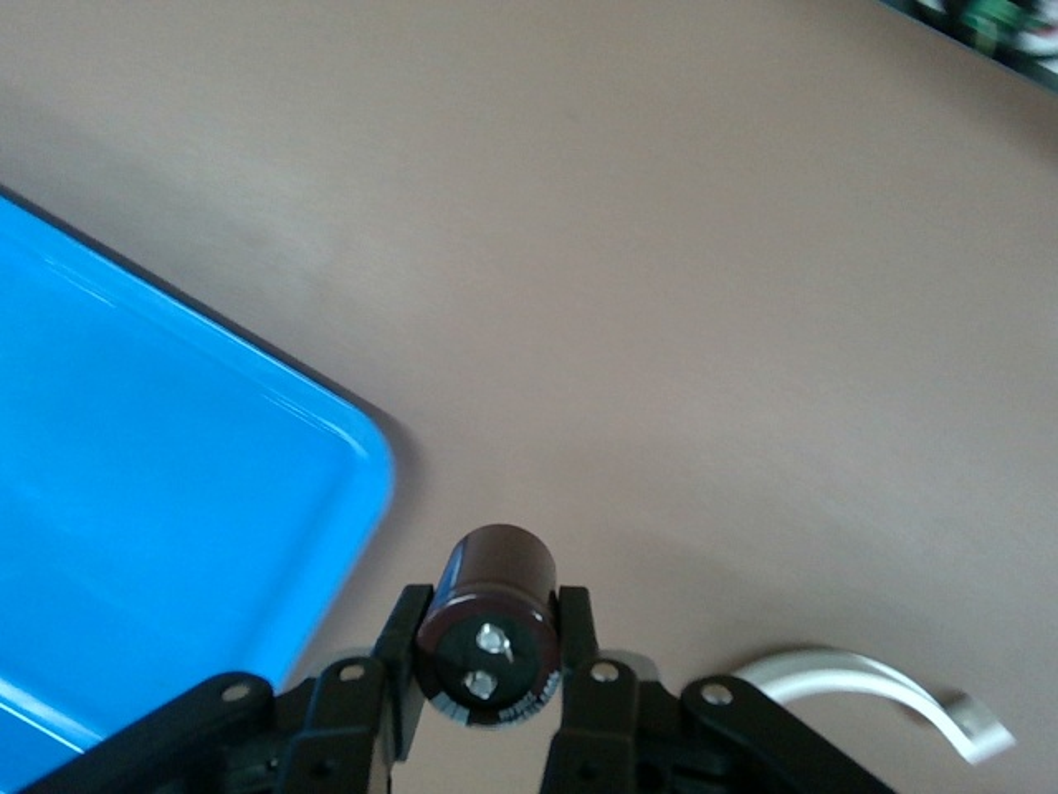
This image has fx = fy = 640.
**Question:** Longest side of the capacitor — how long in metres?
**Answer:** 0.048 m

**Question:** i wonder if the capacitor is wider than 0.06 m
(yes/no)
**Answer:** No

